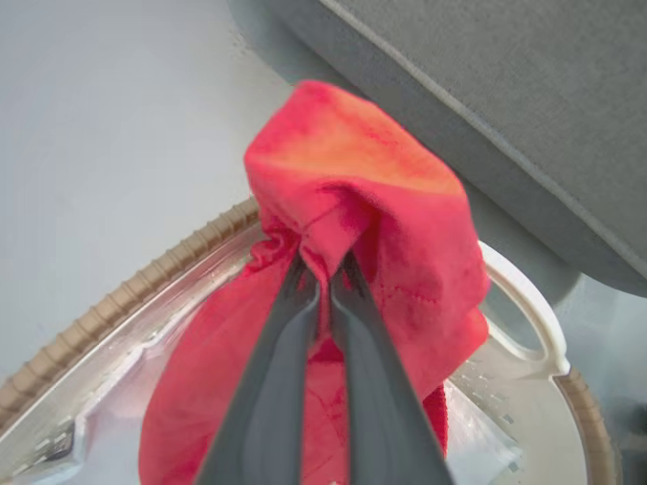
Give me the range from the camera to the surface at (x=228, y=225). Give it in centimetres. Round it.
Roughly 16 cm.
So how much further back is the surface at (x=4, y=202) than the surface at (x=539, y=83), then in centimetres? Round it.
It's 4 cm farther away.
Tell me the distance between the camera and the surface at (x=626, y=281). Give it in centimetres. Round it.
Its depth is about 29 cm.
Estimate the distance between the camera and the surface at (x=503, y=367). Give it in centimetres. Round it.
Maybe 19 cm.
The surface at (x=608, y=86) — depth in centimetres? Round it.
The depth is 19 cm.
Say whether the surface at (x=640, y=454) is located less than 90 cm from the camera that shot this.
Yes
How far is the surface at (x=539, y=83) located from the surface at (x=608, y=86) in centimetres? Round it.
I get 4 cm.
